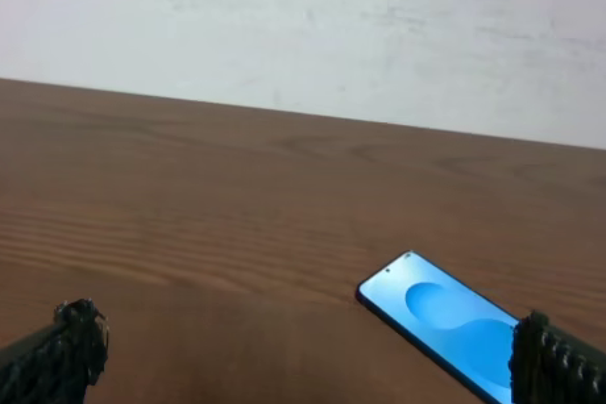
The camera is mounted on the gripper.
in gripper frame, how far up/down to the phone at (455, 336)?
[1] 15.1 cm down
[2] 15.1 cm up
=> 1
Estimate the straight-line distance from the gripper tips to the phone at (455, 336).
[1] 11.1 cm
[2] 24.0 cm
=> 2
